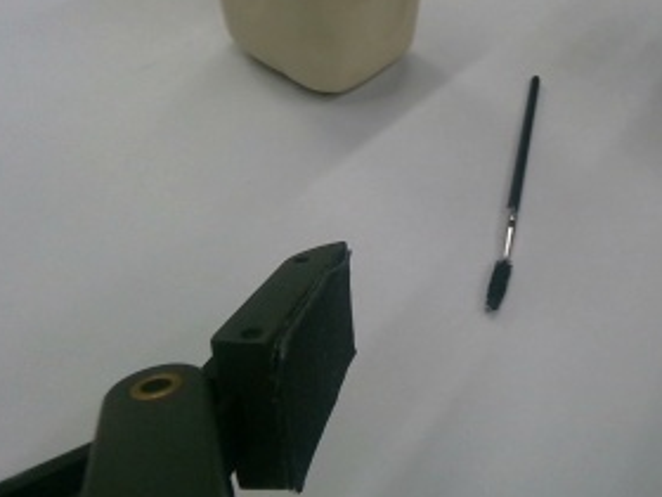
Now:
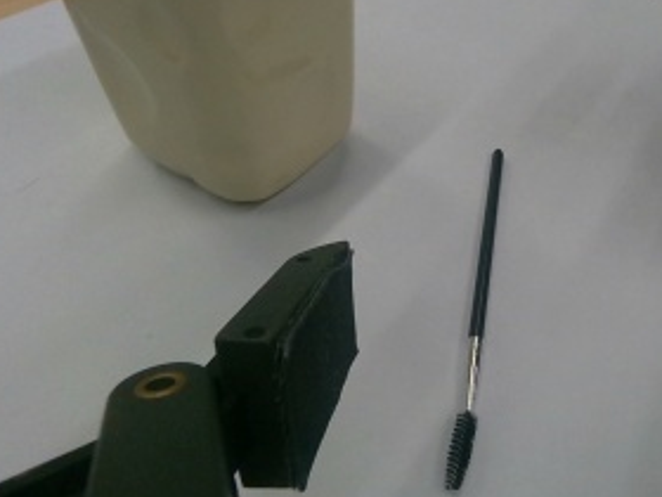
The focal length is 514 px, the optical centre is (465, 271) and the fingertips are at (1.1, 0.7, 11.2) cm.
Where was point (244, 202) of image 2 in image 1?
[325, 93]
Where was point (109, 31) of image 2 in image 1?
out of view
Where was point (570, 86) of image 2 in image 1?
[601, 32]
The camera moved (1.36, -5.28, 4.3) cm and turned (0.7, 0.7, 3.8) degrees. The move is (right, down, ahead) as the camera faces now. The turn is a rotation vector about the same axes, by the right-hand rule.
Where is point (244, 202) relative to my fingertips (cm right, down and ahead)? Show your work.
In image 1: (325, 93)
Lens distortion: small
With the camera's turn undone = (325, 93) rotated by (-0.7, -0.7, -3.8) degrees = (308, 109)
Shift in y = 109 − 202 = -93 px
Pixels from centre = 109 − 271 = -162 px
Depth = (focal length × move down − pixels from centre × move ahead) / shift = (514 × (-5.28) − (-162) × 4.3) / (-93) = (-2713.92 − (-696.6)) / (-93) = -2017.32 / (-93) = 21.7 cm
Right of the camera = (x − centre x) × depth / focal length = (244 − 465) × 21.7 / 514 = -9.3 cm
Down from the camera = (y − centre y) × depth / focal length = (202 − 271) × 21.7 / 514 = -2.9 cm
From the fingertips = (right, down, depth) − fingertips = (-9.3, -2.9, 21.7) − (1.1, 0.7, 11.2) = (-10.4, -3.6, 10.5) cm
Would closing now pinch that exact spot? no
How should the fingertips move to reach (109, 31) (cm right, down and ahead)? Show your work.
In image 1: out of view, so can't triangulate
Estimated depth ≈ 17.1 cm
Right of the camera ≈ -12.0 cm
Down from the camera ≈ -8.1 cm
From the fingertips = (right, down, depth) − fingertips = (-12.0, -8.1, 17.1) − (1.1, 0.7, 11.2) = (-13.1, -8.8, 5.9) cm
Would closing now pinch that exact spot? no
